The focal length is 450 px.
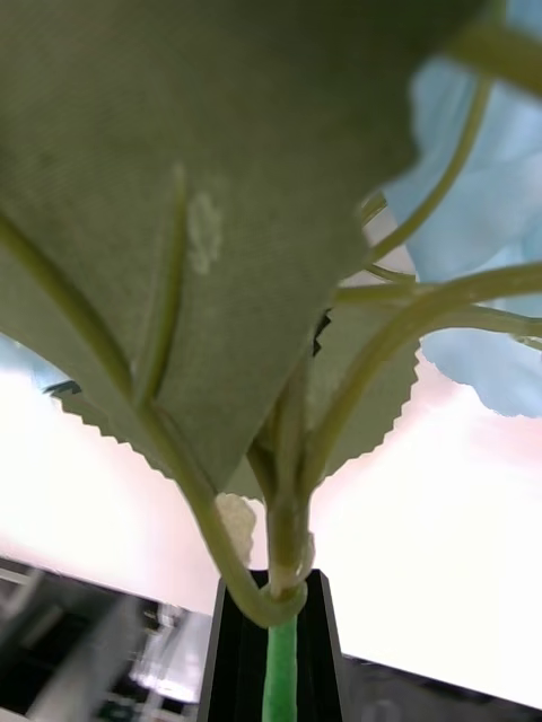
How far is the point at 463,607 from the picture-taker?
25.6cm

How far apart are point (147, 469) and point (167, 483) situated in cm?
1.4

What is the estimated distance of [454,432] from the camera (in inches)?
6.66

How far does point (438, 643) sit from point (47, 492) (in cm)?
28.5

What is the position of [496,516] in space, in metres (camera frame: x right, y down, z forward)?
(0.102, 0.068, 0.195)

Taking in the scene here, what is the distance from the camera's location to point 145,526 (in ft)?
0.970

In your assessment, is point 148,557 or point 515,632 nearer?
point 515,632

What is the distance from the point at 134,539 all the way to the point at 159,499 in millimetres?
74

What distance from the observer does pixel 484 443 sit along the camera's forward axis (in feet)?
0.554

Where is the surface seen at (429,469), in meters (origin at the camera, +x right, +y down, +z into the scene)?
(0.069, 0.045, 0.187)

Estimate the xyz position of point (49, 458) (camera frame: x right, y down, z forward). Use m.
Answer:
(-0.131, 0.058, 0.268)

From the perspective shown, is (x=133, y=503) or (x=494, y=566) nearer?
(x=494, y=566)

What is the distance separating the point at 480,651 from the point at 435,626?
0.127 ft

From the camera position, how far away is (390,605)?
0.915 ft

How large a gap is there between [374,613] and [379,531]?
0.104 meters

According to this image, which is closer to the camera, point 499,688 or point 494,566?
point 494,566

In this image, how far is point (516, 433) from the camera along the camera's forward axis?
0.161 metres

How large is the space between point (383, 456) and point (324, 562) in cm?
11.0

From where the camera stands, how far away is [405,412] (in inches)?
6.58

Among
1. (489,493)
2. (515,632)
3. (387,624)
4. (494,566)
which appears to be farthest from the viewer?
(387,624)

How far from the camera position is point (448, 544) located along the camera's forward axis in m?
0.218

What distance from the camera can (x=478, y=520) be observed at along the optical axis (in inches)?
7.87

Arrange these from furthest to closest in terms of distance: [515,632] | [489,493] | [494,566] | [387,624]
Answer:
1. [387,624]
2. [515,632]
3. [494,566]
4. [489,493]
